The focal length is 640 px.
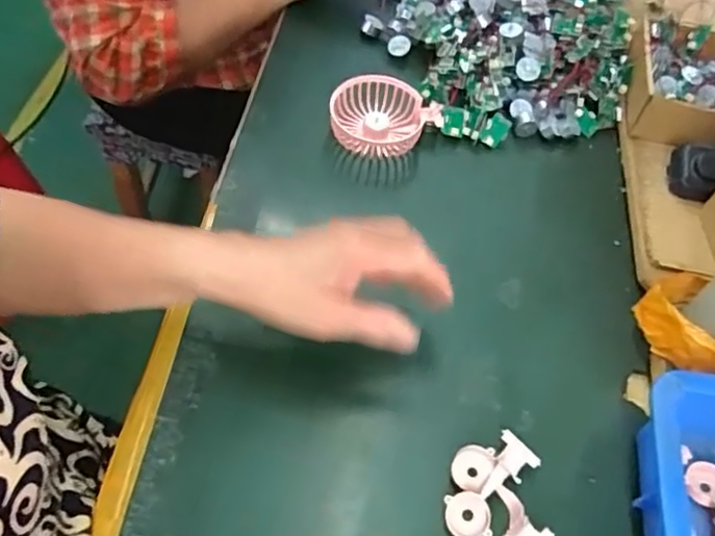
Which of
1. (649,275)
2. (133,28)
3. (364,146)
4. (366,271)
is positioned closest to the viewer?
(366,271)

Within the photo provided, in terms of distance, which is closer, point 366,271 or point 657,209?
point 366,271

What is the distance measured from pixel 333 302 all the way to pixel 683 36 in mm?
484

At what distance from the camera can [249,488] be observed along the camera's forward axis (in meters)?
0.441

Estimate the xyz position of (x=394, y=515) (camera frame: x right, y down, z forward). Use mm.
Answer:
(26, 162, 434)

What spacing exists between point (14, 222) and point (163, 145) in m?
0.622

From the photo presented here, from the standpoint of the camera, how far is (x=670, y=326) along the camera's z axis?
1.509 ft

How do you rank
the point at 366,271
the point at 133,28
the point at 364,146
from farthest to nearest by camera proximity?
the point at 133,28
the point at 364,146
the point at 366,271

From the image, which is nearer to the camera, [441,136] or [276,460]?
[276,460]

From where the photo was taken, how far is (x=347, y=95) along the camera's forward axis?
2.011 ft

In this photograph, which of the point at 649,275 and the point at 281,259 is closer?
the point at 281,259

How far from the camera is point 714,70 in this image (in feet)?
1.978

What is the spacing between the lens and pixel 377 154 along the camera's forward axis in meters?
0.596

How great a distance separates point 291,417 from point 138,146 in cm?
71.7

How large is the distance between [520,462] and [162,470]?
0.783ft

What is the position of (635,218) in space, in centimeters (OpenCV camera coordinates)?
(25.3, -4.5, 56.3)

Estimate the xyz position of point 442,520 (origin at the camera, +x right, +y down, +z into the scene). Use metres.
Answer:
(0.056, 0.163, 0.427)

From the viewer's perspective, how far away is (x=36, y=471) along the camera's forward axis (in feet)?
1.107

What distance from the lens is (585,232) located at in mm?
575

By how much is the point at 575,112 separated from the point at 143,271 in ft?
1.443

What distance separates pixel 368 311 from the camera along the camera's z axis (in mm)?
420

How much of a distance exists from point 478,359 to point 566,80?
312mm

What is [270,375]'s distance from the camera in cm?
49.1
